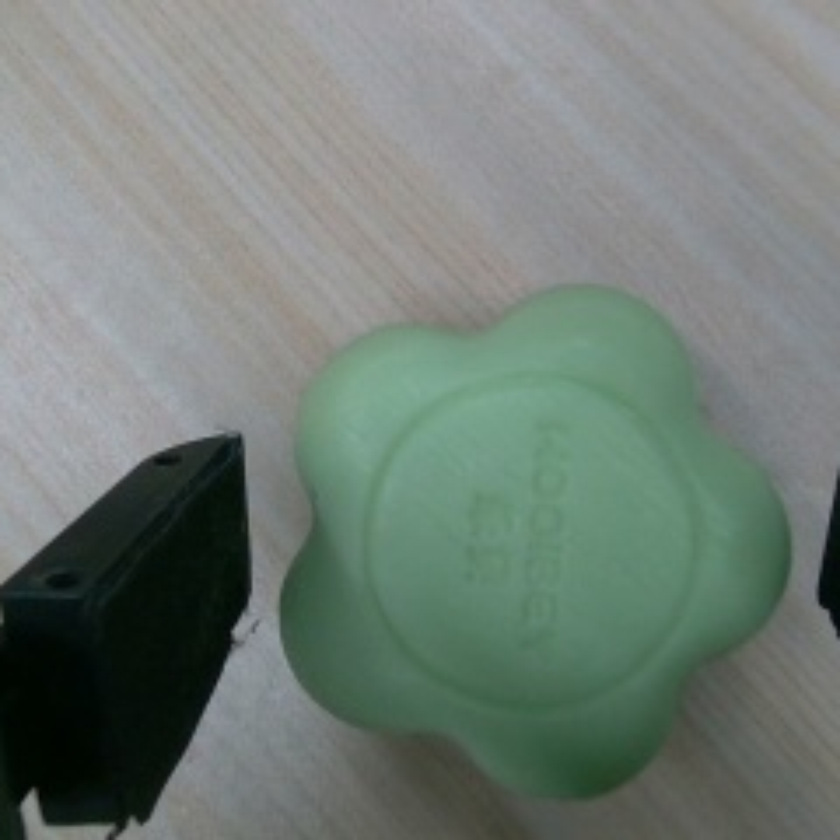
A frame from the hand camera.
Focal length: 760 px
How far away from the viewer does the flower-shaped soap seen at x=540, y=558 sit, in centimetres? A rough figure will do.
9
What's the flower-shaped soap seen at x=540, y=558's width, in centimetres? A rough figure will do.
6
